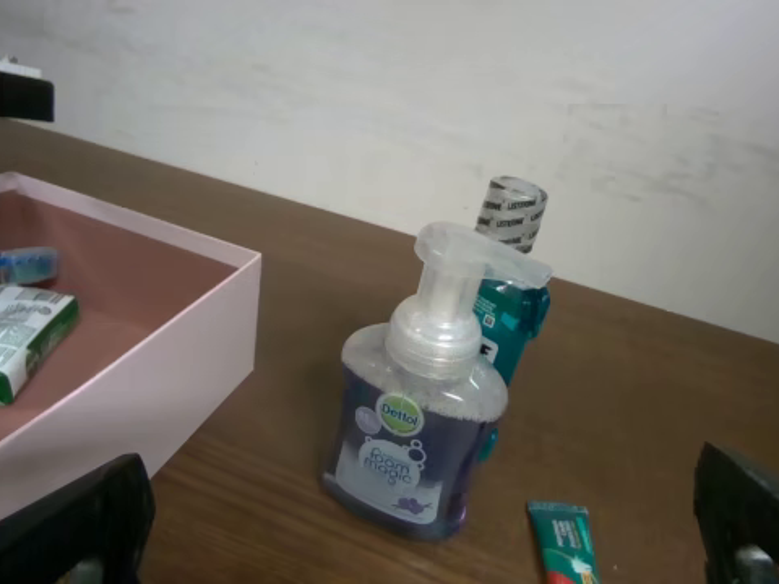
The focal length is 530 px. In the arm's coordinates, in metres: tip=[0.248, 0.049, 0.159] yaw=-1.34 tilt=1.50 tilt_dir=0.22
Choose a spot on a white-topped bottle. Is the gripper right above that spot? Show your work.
White-topped bottle: pixel (427, 396)
Going straight down, the gripper lands: below the image
Gap right in the image: about 0.025 m
Gap up in the image: about 0.114 m
Image right, in the arm's axes = (cos(yaw), sin(yaw)) = (cos(-1.34), sin(-1.34)) = (0.229, -0.973)
Image up, in the arm's axes = (-sin(yaw), cos(yaw)) = (0.973, 0.229)
Move = gap right * image right + gap up * image up = 0.025 * (0.229, -0.973) + 0.114 * (0.973, 0.229) = (0.117, 0.002) m
Target = tip + move = (0.248, 0.049) + (0.117, 0.002) = (0.365, 0.051) m
Length of the move = sqrt(0.117^2 + 0.002^2) = 0.117 m
Lined up (within 0.02 m)? 0.117 >= 0.02, so no
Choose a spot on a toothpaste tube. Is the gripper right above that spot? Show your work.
Toothpaste tube: pixel (557, 518)
Going straight down, the gripper lands: below the image
Gap right in the image: about 0.122 m
Gap up in the image: about 0.135 m
Image right, in the arm's axes = (cos(yaw), sin(yaw)) = (cos(-1.34), sin(-1.34)) = (0.229, -0.973)
Image up, in the arm's axes = (-sin(yaw), cos(yaw)) = (0.973, 0.229)
Move = gap right * image right + gap up * image up = 0.122 * (0.229, -0.973) + 0.135 * (0.973, 0.229) = (0.159, -0.088) m
Target = tip + move = (0.248, 0.049) + (0.159, -0.088) = (0.407, -0.039) m
Length of the move = sqrt(0.159^2 + (-0.088)^2) = 0.182 m
Lined up (within 0.02 m)? 0.182 >= 0.02, so no
